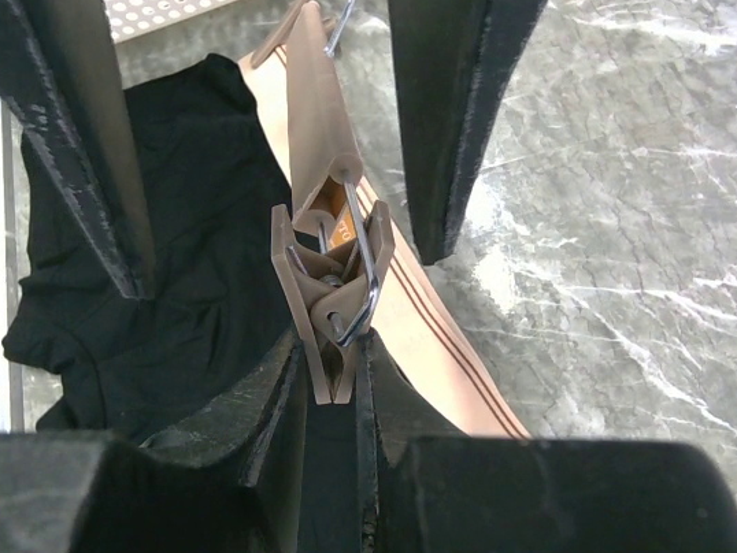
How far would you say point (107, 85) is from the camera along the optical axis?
0.311 ft

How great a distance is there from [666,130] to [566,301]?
10.8 cm

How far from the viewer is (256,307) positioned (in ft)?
0.985

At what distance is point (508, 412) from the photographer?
0.268 m

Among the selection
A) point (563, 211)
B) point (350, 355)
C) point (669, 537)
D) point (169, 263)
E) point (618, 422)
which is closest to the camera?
point (669, 537)

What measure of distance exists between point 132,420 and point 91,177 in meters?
0.249

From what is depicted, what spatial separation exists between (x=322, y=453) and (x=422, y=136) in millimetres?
209

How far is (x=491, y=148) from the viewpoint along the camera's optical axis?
305 millimetres

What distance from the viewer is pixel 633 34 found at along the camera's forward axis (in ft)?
1.000

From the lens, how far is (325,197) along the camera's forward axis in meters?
0.157

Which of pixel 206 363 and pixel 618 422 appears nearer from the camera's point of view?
pixel 618 422

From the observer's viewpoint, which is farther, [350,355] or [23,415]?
[23,415]

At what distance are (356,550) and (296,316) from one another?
0.621ft

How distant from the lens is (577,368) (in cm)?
27.2

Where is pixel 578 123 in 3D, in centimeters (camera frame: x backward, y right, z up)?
(-29.9, 11.6, 8.4)

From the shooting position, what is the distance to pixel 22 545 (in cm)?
2.9

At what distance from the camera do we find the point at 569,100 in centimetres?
30.3

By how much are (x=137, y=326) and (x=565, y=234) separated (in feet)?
0.803

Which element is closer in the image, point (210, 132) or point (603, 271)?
point (603, 271)

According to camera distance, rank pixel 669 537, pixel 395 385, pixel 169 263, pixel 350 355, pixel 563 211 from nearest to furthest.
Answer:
pixel 669 537, pixel 395 385, pixel 350 355, pixel 563 211, pixel 169 263

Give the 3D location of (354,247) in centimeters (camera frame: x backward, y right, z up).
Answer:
(-13.2, -0.4, 0.7)

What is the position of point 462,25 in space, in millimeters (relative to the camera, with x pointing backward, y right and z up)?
(-85, 15, 40)

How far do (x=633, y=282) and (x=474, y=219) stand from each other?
0.284ft
